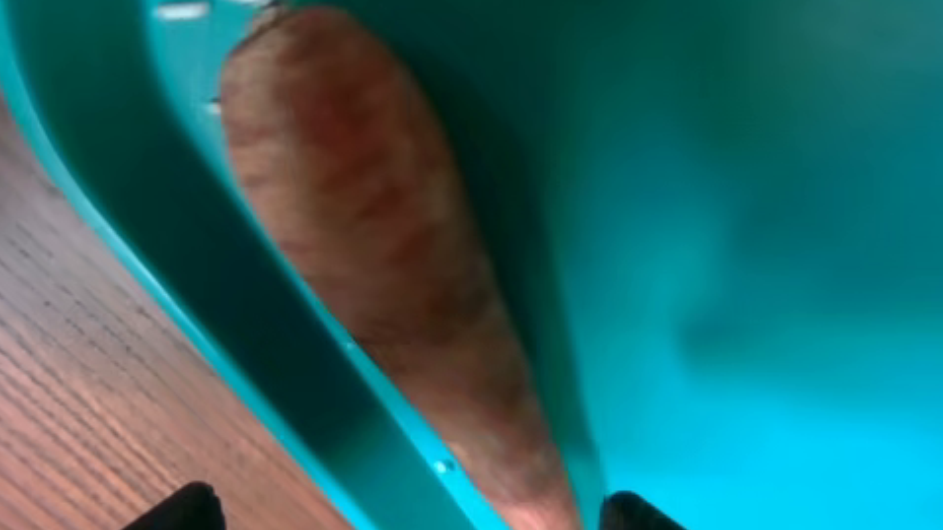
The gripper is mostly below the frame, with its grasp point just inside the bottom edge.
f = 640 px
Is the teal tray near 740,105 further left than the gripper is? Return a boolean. false
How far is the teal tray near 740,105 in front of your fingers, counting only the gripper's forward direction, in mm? 21 millimetres
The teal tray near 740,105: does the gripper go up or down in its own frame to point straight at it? up
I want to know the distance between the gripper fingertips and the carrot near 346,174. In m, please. 0.053 metres
